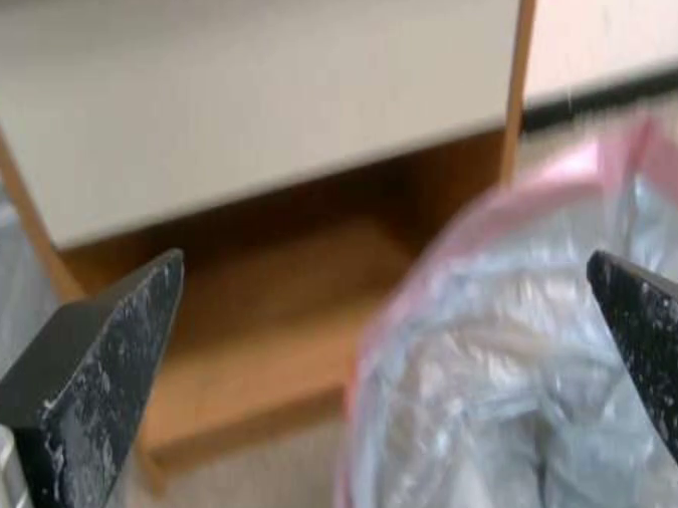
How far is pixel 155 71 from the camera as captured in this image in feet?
1.008

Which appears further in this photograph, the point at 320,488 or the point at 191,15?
the point at 320,488

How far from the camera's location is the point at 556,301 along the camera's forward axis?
0.269 meters

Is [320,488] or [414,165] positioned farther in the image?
[414,165]

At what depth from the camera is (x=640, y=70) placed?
91.3 centimetres

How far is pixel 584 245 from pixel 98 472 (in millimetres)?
259

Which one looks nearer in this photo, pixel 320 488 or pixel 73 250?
pixel 73 250

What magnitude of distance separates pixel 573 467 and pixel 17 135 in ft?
1.146

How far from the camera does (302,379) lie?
1.763ft

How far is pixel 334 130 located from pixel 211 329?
0.987 ft

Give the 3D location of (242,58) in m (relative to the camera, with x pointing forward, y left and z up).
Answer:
(0.319, 0.062, 0.095)

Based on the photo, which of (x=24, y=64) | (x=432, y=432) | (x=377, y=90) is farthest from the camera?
(x=377, y=90)

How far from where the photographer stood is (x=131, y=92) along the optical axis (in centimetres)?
31.0

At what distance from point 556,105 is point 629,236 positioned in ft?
2.338

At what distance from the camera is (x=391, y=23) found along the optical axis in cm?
33.4

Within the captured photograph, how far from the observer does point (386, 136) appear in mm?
383

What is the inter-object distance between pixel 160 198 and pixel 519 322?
0.819ft

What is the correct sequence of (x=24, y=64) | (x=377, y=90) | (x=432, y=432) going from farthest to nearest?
(x=377, y=90)
(x=24, y=64)
(x=432, y=432)

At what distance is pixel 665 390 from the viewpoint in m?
0.095

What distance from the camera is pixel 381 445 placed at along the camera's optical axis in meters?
0.243

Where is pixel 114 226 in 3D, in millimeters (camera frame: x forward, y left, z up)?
(355, 163, 15)

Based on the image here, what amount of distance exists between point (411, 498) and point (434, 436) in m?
0.026

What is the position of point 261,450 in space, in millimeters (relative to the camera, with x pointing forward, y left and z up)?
(570, 90, -171)
